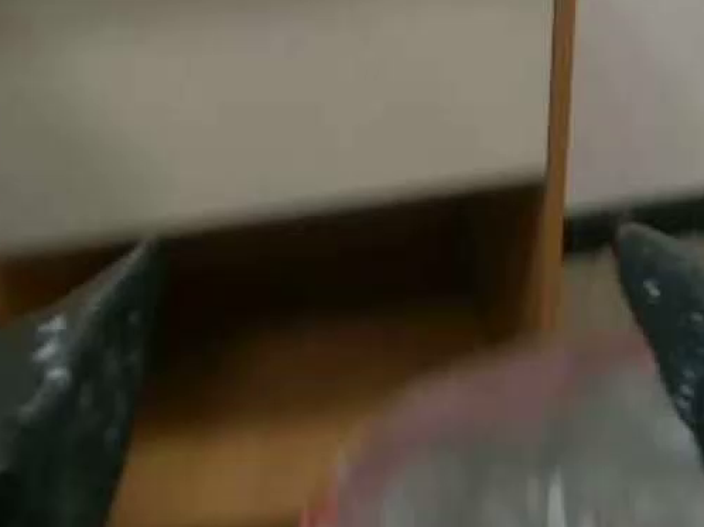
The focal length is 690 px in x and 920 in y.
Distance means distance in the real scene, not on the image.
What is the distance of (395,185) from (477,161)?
0.182ft

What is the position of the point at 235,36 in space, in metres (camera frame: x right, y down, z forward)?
(-0.070, -0.101, 0.405)

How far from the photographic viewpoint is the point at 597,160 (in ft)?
2.840

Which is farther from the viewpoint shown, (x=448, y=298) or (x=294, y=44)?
(x=448, y=298)

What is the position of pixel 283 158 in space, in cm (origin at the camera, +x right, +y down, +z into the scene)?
(-4.4, -5.0, 44.3)

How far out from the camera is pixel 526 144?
457 millimetres

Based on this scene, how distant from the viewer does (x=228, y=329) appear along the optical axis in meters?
0.745

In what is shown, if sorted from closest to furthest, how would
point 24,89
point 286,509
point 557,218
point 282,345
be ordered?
point 24,89, point 557,218, point 286,509, point 282,345

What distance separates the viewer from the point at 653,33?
0.794 m

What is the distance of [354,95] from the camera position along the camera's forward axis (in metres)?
0.430

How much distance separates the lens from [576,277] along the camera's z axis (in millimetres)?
864

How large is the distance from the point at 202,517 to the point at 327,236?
31.5 cm

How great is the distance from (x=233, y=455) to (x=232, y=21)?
0.333 meters

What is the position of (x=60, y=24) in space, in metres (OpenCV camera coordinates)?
(-0.170, -0.104, 0.392)

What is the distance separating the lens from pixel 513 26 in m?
0.421

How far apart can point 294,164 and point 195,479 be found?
0.275 m

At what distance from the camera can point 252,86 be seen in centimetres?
42.0

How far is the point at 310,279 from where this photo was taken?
0.800 meters

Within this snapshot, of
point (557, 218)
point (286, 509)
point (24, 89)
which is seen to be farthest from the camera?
point (286, 509)

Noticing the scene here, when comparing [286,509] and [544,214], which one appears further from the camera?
[286,509]

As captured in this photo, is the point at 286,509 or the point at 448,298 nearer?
the point at 286,509

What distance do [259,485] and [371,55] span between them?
320 mm

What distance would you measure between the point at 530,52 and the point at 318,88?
134 mm
